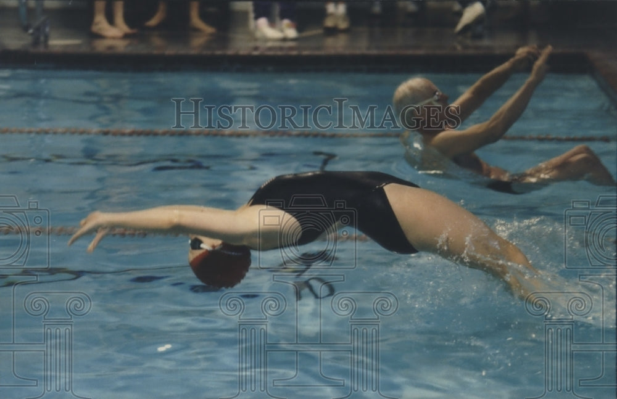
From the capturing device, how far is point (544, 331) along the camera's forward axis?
6.28m

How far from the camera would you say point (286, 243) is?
19.3 feet

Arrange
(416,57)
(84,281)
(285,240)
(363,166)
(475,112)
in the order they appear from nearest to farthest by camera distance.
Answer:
(285,240) < (84,281) < (363,166) < (475,112) < (416,57)

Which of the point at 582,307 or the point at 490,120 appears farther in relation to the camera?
the point at 490,120

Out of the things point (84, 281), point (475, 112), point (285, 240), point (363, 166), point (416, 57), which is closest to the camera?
point (285, 240)

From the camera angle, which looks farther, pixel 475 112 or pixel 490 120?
pixel 475 112

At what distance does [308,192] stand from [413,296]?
4.12 feet

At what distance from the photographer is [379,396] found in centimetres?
576

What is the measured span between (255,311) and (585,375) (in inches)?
61.8

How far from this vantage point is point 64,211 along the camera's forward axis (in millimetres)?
8820

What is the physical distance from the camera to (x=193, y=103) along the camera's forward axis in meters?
13.6

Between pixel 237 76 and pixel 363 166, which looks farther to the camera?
pixel 237 76

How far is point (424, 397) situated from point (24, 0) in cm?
1052

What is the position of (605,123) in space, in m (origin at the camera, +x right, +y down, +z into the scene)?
(2.20, -0.57, 12.13)

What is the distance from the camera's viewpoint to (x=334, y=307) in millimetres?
6902

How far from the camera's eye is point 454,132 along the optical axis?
8.00m

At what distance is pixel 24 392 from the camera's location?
565 centimetres

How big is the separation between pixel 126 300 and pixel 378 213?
1.57 metres

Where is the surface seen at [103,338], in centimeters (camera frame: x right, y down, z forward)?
(-80, 54, 644)

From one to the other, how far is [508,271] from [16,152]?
568cm

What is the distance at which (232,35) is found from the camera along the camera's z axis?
18000 mm

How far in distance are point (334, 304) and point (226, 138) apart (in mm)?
4754

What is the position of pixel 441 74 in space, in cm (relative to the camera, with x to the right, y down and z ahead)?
(125, -117, 1536)
